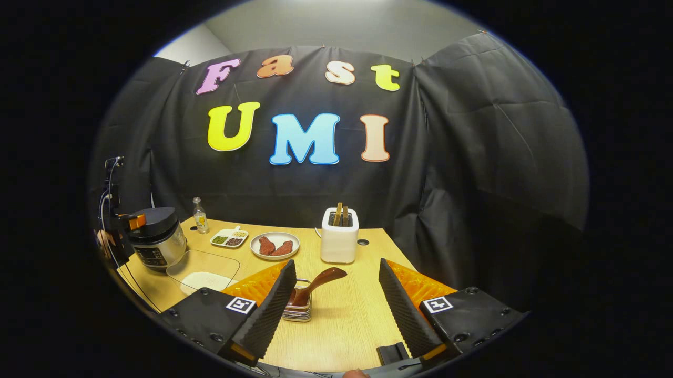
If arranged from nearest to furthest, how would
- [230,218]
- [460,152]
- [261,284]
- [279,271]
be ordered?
1. [261,284]
2. [279,271]
3. [460,152]
4. [230,218]

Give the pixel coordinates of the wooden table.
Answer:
[342, 325]

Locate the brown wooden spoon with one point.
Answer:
(320, 278)

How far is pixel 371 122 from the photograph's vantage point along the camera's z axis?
0.85 metres

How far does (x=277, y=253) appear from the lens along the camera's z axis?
0.55m

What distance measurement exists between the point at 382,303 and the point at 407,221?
628mm

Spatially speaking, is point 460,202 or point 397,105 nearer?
point 460,202

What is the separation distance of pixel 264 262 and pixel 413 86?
1.39m

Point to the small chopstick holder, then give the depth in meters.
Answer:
(297,311), 0.235 meters

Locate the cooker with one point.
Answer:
[155, 239]

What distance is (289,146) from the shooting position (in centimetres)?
81.9

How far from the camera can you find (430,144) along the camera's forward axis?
0.80m

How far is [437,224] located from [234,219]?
1111 mm

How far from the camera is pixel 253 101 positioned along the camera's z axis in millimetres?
724

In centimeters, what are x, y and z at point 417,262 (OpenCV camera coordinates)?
(43.8, 43.4, 76.6)

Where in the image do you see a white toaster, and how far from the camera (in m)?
(339, 242), 0.503 m

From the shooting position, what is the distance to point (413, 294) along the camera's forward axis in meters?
0.08

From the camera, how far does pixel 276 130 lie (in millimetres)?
787

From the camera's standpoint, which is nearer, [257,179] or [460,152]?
[460,152]

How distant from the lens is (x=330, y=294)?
370 mm

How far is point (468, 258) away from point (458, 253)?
0.07m

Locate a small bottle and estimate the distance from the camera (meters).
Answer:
(198, 215), 0.578 meters

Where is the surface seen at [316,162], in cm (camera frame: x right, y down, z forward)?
(-10.9, -17.7, 84.5)
